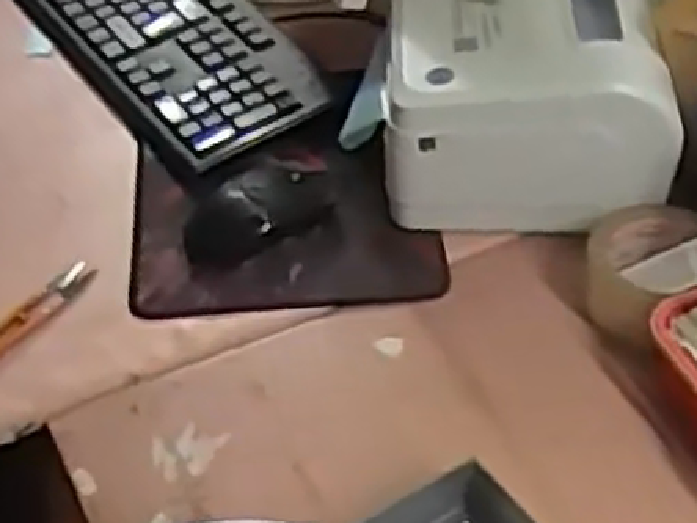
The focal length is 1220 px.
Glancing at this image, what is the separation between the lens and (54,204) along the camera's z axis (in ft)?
2.889

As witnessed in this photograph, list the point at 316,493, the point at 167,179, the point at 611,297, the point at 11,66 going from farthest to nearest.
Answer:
1. the point at 11,66
2. the point at 167,179
3. the point at 611,297
4. the point at 316,493

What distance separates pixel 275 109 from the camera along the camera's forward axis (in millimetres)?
923

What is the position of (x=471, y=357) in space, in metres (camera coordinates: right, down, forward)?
(0.081, 0.063, 0.801)

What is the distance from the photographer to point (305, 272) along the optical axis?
84.1cm

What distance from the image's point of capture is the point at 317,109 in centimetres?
92.3

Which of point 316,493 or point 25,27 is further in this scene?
point 25,27

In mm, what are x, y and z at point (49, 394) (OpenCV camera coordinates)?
(-187, 84, 764)

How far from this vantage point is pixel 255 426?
2.502 ft

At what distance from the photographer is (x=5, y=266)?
2.736 feet

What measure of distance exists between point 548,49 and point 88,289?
35.0cm

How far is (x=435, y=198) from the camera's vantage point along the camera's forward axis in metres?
0.830

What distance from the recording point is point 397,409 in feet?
2.559

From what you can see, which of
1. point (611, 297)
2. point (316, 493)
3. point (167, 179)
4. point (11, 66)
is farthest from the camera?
point (11, 66)

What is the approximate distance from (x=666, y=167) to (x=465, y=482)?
26.7cm

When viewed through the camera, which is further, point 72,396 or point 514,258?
point 514,258

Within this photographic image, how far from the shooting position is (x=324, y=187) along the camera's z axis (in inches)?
34.00

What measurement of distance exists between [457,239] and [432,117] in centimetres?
10.7

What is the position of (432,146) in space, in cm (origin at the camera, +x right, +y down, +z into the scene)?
(5.5, -7.4, 79.6)

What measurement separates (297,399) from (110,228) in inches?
7.64

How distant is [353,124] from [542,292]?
173mm

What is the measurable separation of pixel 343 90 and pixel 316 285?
0.602 ft

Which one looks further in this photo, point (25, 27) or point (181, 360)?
point (25, 27)
